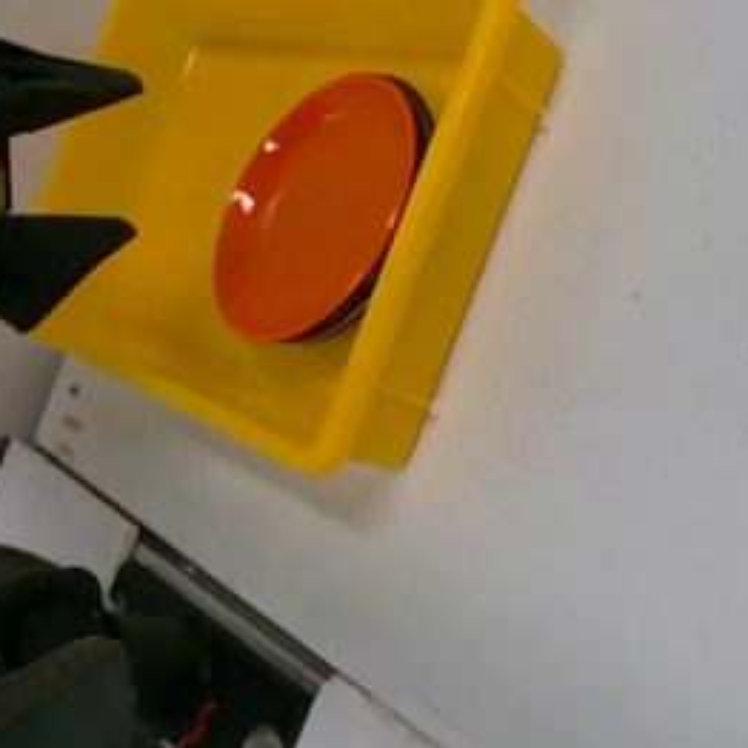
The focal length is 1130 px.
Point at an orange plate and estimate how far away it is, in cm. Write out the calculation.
Position in the image: (318, 204)
Endpoints: (258, 342), (373, 74)
Size in the image = √((373 − 258)² + (342 − 74)²) = 292 px
Actual size ≈ 14.9 cm
Distance from the camera = focal length × actual size ÷ size in the image = 1130 × 14.9 ÷ 292 = 57.7 cm
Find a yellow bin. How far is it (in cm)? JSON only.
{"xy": [229, 44], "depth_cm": 72.1}
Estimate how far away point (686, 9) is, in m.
0.494
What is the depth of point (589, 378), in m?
0.488
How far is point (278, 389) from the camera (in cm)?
61.5
